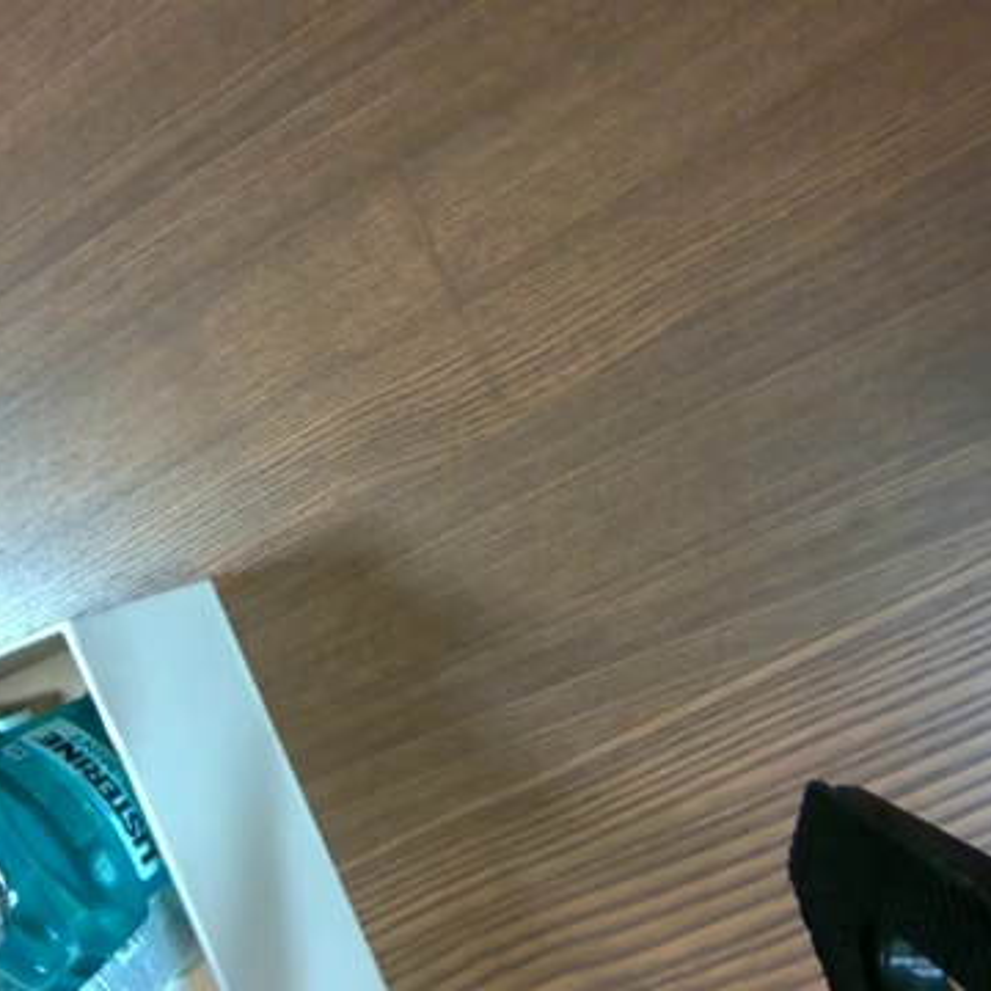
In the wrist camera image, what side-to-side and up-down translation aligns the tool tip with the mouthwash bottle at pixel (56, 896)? Approximately 8.7 cm to the left and 12.1 cm down.
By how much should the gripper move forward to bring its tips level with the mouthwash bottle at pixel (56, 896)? 9.4 cm ahead.
